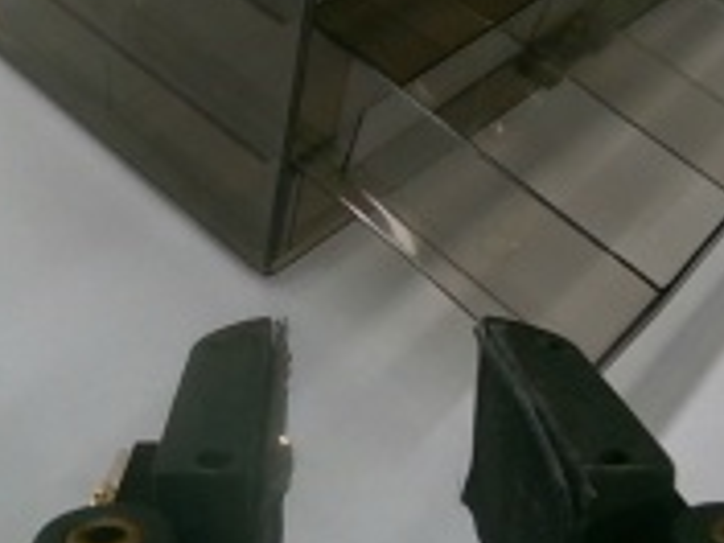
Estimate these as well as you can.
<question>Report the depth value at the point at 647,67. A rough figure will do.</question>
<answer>30 centimeters</answer>
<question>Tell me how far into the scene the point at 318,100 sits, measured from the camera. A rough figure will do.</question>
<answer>18 centimeters</answer>
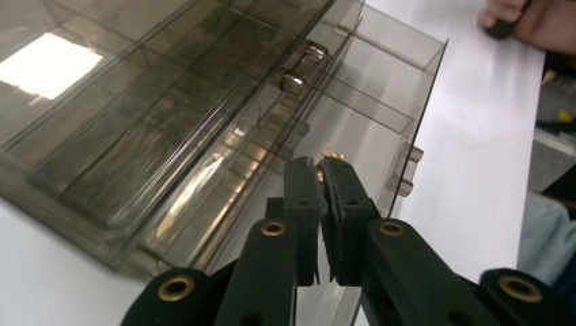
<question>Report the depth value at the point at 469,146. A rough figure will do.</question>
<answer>25 centimeters</answer>
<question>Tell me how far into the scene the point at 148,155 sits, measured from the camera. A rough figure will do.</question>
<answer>10 centimeters</answer>
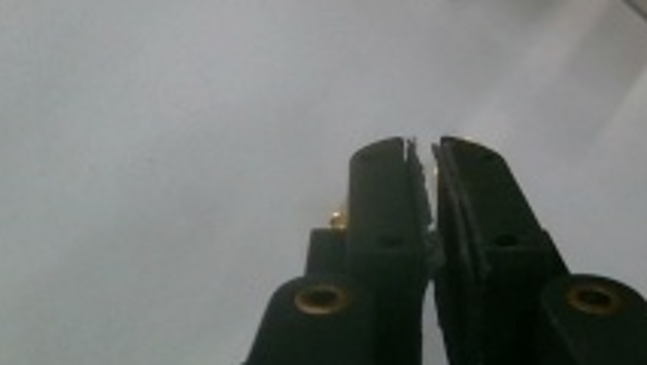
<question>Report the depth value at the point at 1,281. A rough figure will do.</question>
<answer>15 centimeters</answer>
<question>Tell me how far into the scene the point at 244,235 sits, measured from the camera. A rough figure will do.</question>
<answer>15 centimeters</answer>
